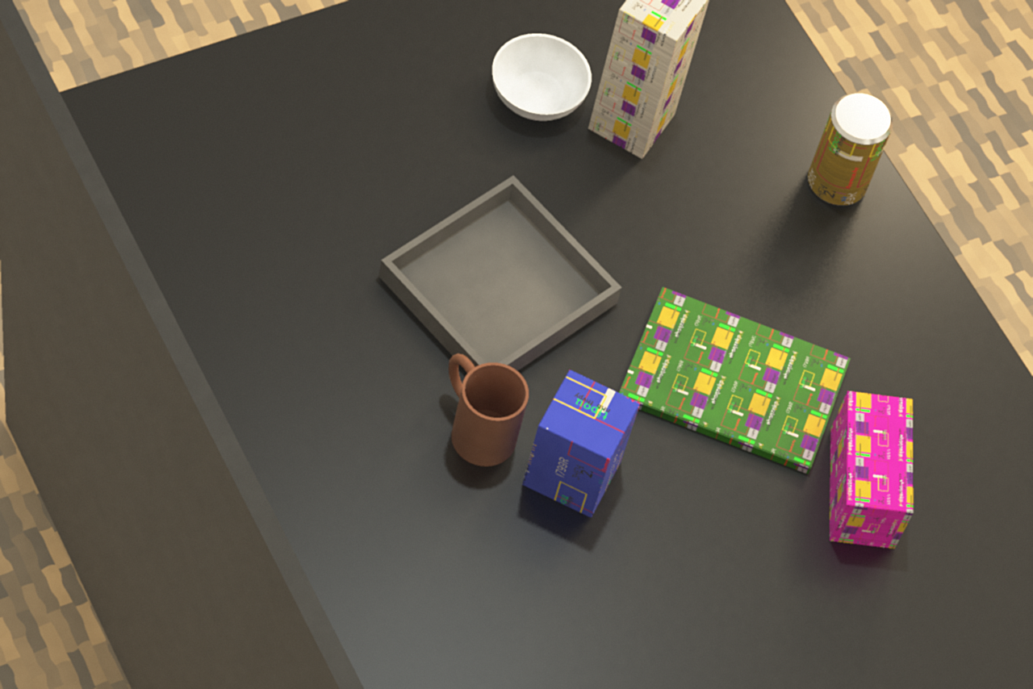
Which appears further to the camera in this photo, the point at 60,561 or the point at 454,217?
the point at 60,561

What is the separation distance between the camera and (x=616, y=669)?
2824 millimetres

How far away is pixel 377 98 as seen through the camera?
10.302 ft

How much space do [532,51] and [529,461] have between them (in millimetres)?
527

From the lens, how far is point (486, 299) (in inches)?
118.95

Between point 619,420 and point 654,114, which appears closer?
point 619,420

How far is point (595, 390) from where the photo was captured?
9.333 feet

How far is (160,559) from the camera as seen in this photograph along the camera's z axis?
3.088 m

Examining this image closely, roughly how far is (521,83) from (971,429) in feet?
2.010

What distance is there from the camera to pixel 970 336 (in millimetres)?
3080

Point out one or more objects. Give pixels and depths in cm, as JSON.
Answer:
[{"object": "mug", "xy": [487, 411], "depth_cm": 295.1}, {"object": "bowl", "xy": [541, 77], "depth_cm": 317.9}]

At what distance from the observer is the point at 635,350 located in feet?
9.897

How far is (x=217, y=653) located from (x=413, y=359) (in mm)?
362

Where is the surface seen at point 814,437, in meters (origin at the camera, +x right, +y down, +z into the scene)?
(0.303, 0.095, 2.976)

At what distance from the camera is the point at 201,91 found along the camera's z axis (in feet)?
10.219

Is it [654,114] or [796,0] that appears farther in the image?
[796,0]

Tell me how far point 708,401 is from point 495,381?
9.11 inches

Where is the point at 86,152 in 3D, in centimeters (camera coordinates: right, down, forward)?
(-41.8, -18.7, 284.8)
